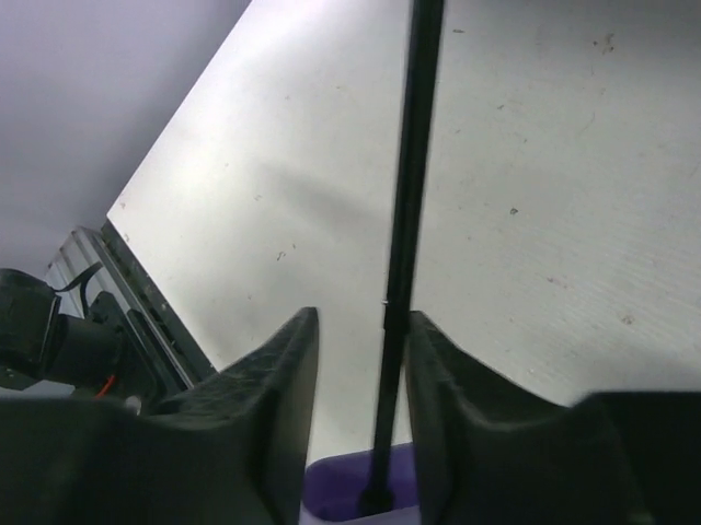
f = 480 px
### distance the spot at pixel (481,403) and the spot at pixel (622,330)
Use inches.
Approximately 7.5 inches.

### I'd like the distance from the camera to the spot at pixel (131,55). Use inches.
Approximately 25.6 inches.

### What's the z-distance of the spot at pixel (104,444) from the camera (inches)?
Approximately 1.5 inches.

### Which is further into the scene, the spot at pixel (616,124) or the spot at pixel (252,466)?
The spot at pixel (616,124).

